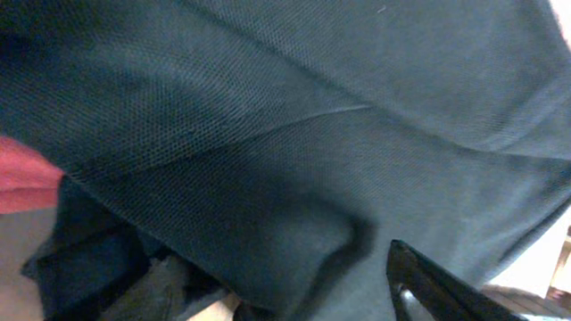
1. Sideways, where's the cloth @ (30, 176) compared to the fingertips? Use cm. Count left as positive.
+6.6
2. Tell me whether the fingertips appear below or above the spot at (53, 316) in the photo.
above
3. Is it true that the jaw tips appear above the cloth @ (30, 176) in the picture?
no
